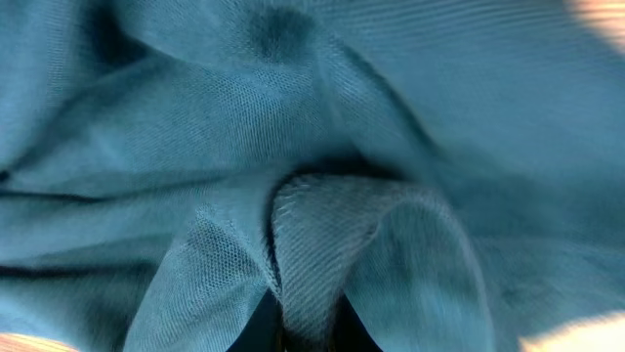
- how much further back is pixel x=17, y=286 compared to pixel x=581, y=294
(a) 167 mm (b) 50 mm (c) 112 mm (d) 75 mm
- b
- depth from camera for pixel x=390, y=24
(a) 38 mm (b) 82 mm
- b
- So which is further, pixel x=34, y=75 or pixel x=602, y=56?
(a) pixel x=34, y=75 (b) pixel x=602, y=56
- a
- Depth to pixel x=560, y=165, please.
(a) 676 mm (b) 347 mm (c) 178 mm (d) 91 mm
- d
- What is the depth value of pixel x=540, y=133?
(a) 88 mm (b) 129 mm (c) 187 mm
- a
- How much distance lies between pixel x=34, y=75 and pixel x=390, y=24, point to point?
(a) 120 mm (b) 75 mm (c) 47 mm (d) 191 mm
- a
